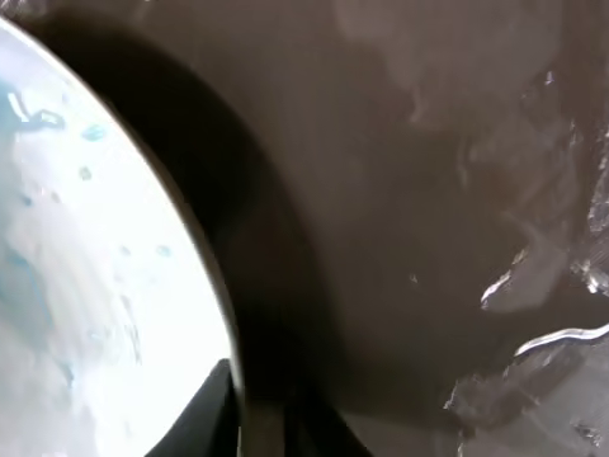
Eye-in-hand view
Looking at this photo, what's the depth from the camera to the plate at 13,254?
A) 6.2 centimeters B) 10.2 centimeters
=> B) 10.2 centimeters
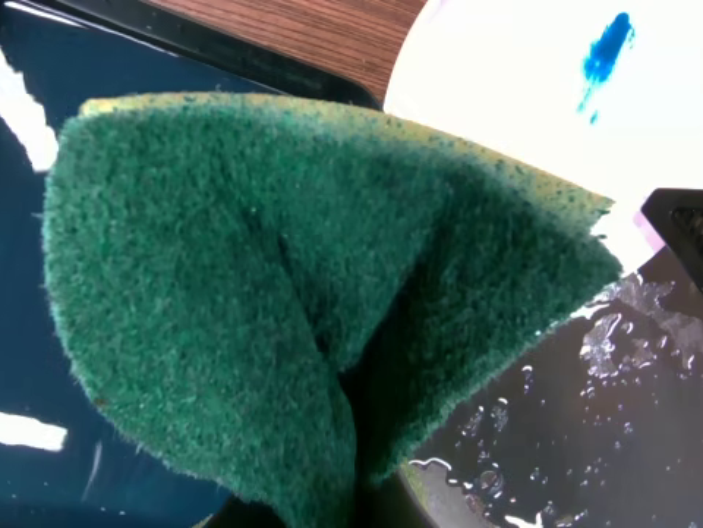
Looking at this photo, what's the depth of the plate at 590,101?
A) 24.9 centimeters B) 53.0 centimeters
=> A) 24.9 centimeters
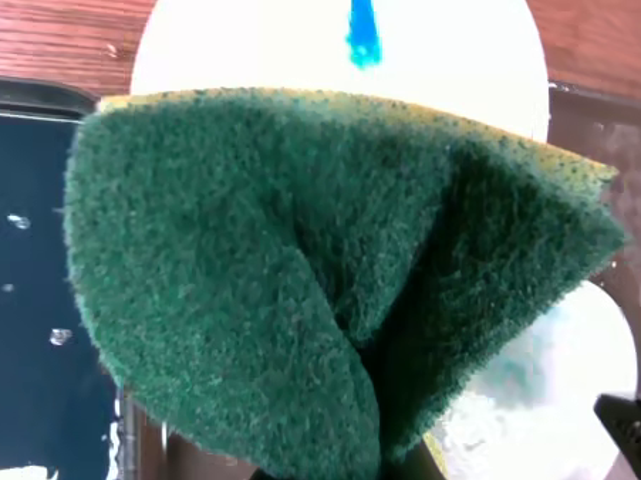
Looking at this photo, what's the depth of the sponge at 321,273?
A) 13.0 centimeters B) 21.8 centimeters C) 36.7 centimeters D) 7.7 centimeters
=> D) 7.7 centimeters
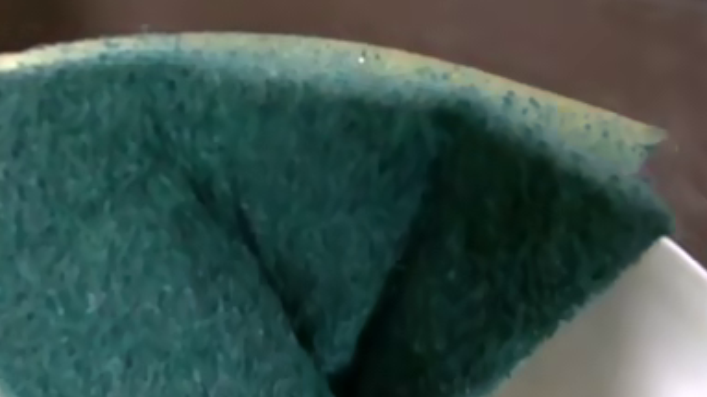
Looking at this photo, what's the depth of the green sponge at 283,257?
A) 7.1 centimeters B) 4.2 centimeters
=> A) 7.1 centimeters
